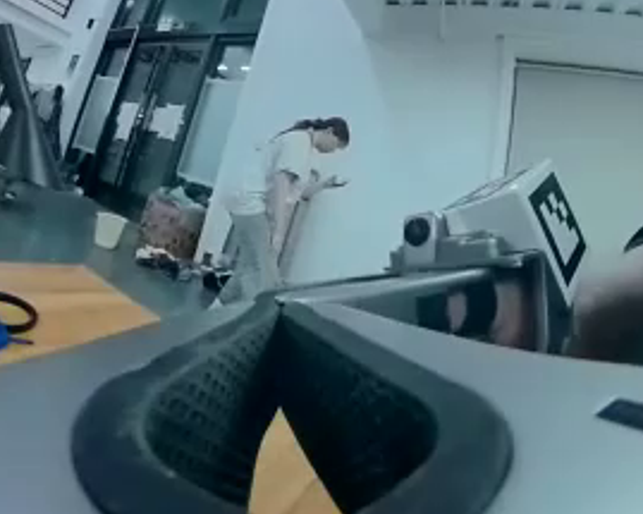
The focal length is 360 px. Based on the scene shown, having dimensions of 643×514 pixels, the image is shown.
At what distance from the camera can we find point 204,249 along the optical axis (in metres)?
3.167

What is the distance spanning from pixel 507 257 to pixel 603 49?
303.9 cm

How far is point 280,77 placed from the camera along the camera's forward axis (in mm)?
2883

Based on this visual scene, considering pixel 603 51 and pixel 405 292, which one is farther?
pixel 603 51

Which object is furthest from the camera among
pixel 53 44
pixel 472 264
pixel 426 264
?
pixel 53 44

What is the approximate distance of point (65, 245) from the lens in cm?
237.7

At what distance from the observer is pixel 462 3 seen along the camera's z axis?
2.225 m

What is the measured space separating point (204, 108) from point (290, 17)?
1369mm

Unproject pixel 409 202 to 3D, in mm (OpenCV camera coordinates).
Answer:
(642, -376, 2600)

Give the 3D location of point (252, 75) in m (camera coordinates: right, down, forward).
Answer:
(-0.631, -1.656, 2.982)

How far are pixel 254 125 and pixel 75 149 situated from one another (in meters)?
2.961

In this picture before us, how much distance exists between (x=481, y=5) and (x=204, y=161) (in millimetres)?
2961

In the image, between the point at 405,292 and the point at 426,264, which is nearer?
the point at 405,292

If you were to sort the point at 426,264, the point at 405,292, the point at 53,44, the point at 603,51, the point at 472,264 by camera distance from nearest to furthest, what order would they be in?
the point at 405,292, the point at 472,264, the point at 426,264, the point at 603,51, the point at 53,44

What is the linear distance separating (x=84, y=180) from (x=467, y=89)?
176.63 inches

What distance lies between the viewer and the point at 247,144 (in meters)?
3.024

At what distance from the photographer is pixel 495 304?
0.592 ft

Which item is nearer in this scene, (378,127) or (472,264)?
(472,264)

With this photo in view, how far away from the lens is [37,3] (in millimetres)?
3093

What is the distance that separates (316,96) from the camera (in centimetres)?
278.1

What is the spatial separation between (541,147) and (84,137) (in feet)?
16.721

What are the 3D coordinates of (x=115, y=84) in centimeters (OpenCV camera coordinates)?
(-268.9, -210.0, 382.4)

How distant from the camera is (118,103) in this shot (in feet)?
12.574
